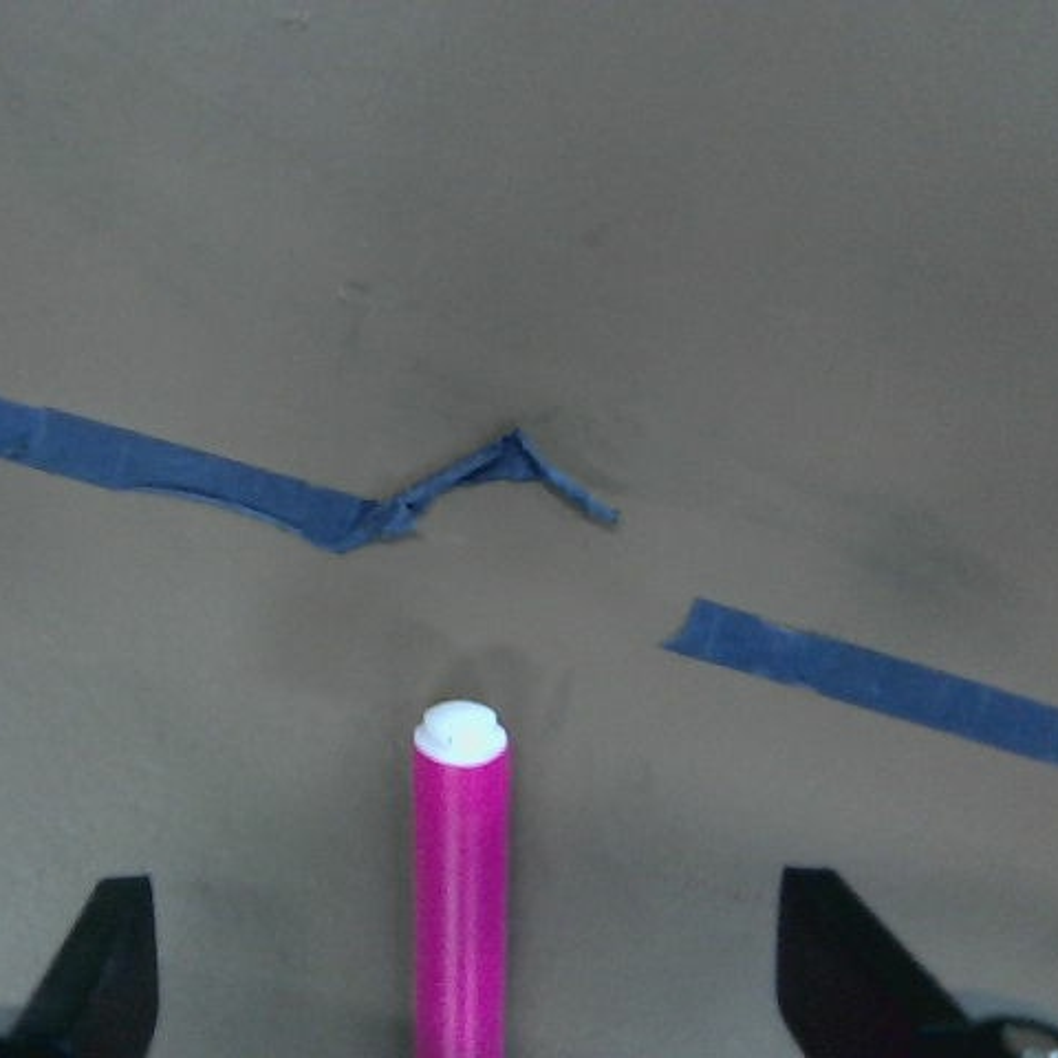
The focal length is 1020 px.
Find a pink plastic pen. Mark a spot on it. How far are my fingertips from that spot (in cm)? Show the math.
Where the fingertips would meet: at (463, 905), depth: about 16.0 cm
Pink plastic pen: at (461, 743), depth: about 16.4 cm
Ahead = object depth - fingertip depth = 16.4 - 16.0 = 0.4 cm
Right of the fingertips: about 0.0 cm
Down from the fingertips: about -2.4 cm
Straight-line distance = sqrt(ahead^2 + right^2 + down^2) = sqrt(0.4^2 + 0.0^2 + (-2.4)^2) = 2.4 cm
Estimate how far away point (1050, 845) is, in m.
0.182
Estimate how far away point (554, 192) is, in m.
0.155
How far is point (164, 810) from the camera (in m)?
0.177
